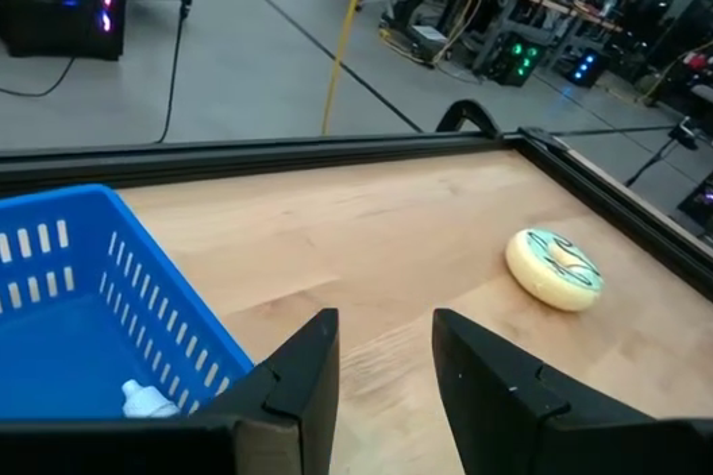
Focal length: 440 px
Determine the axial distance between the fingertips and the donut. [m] roughly 0.217 metres
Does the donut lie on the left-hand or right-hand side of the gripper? right
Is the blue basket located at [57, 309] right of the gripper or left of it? left
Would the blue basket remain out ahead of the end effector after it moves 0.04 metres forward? yes
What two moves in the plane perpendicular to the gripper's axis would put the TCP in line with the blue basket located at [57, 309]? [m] 0.142 metres to the left, then 0.039 metres down
